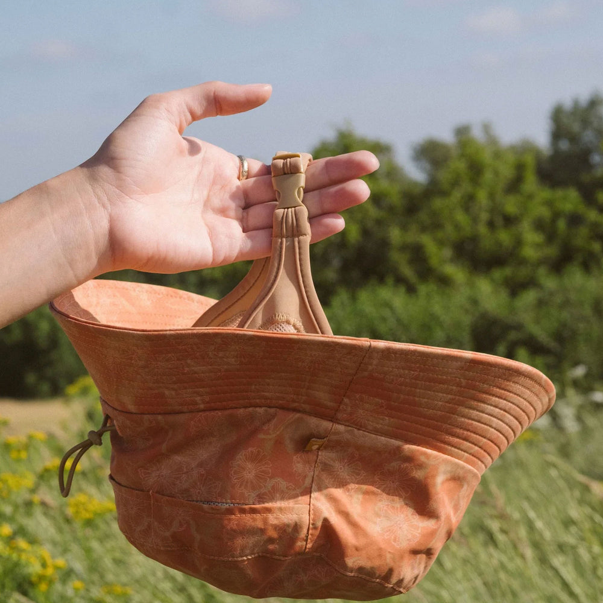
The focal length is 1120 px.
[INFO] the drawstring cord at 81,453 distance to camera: 30.6 inches.
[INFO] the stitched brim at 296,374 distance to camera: 25.7 inches.
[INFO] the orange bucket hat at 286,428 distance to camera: 26.2 inches.
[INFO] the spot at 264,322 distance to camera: 29.1 inches.
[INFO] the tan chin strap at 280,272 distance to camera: 29.5 inches.
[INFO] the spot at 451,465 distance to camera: 26.7 inches.
